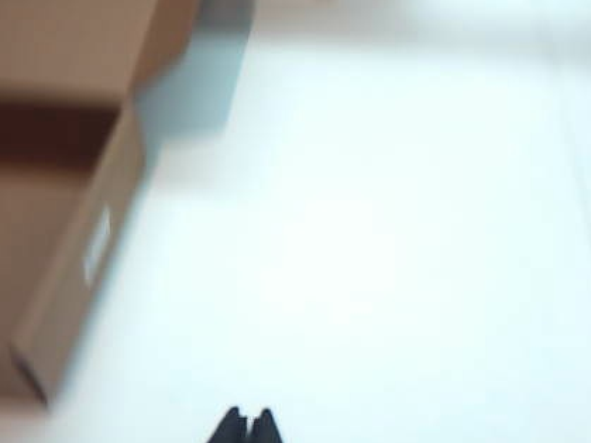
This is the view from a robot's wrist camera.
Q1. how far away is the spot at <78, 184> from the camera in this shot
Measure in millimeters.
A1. That's 435 mm.

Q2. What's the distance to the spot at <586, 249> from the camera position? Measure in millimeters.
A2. It's roughly 409 mm from the lens.

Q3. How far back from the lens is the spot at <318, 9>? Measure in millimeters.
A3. I'd estimate 579 mm.

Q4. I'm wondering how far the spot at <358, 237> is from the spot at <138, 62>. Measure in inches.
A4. Somewhere around 7.3 in.

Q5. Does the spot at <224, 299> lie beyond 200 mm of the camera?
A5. yep

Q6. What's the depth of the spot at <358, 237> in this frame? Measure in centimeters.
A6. Depth: 41.1 cm.

